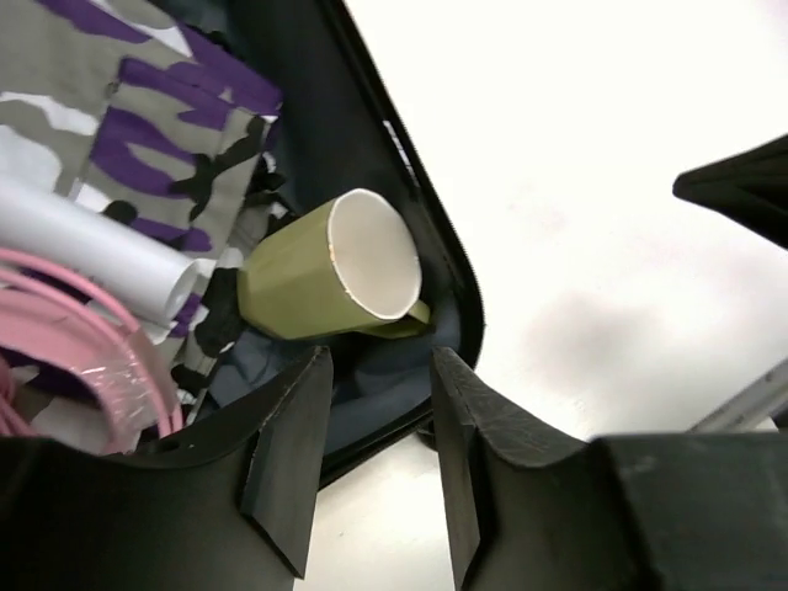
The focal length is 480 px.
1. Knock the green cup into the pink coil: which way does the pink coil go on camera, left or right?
left
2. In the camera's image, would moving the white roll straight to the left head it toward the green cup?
no
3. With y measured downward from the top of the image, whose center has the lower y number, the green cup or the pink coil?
the green cup
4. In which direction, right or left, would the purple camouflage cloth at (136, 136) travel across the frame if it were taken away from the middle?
left
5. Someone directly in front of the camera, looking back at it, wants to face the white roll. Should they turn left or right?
right
